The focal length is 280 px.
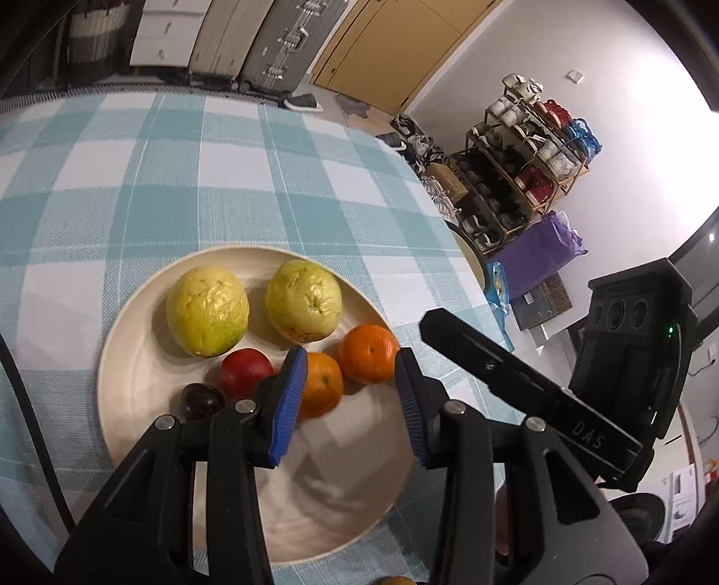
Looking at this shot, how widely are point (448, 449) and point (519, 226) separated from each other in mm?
1605

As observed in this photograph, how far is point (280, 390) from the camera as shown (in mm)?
94

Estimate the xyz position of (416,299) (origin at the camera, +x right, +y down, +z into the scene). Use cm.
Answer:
(6.6, 1.8, 28.0)

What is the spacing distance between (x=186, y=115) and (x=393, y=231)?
29.1 centimetres

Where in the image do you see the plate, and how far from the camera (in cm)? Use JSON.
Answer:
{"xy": [135, 342], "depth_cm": 11.6}

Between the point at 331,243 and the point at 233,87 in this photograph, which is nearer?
the point at 331,243

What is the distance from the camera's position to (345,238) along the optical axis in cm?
27.0

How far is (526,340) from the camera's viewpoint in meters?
1.392

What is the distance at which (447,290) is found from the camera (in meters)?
0.319

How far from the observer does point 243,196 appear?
0.229m

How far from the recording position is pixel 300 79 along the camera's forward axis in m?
1.218

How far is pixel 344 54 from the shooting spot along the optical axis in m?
1.517

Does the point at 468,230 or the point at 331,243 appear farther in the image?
the point at 468,230

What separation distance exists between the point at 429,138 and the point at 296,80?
1.098 m

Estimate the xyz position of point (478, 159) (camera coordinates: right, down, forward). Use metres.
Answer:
(0.812, -0.789, 1.534)

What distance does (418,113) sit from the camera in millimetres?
2106

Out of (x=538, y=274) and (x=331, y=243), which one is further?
(x=538, y=274)

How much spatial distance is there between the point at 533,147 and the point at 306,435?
5.212 ft
